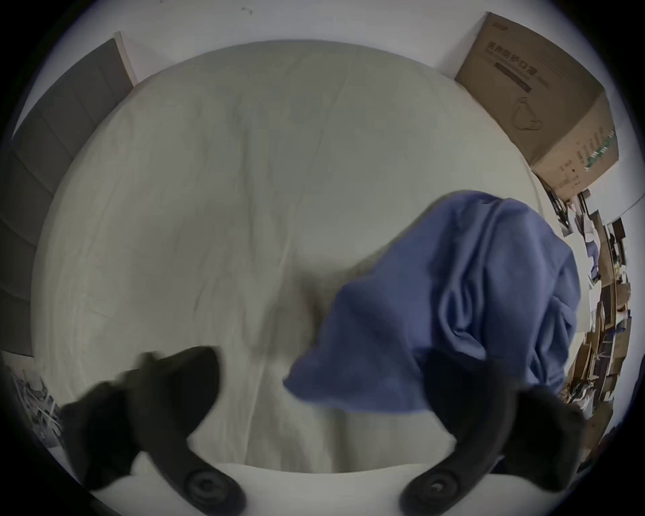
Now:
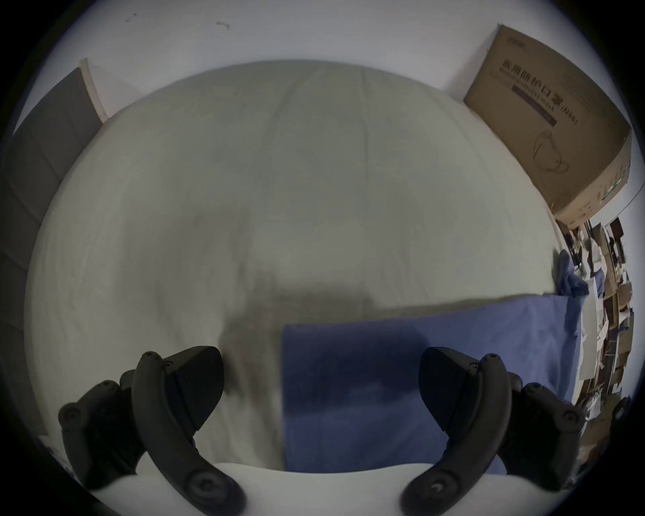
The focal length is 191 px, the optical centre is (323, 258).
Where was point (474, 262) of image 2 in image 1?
[393, 109]
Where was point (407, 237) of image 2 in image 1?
[348, 94]
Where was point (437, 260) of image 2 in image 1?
[364, 102]
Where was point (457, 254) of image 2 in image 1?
[379, 104]
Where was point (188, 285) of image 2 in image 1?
[242, 102]
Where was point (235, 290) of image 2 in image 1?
[265, 101]
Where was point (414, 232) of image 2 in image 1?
[353, 94]
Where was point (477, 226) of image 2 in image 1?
[402, 102]
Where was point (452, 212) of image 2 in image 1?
[382, 94]
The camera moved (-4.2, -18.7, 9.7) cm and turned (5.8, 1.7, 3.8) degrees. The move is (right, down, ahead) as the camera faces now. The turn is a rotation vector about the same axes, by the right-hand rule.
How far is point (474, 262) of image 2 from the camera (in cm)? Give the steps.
Match in image 1: (393, 109)
Lens distortion: too large to triangulate
Depth ≈ 11.8 cm
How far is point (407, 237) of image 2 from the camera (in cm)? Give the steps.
Match in image 1: (348, 94)
Lens distortion: too large to triangulate
Depth ≈ 11.8 cm
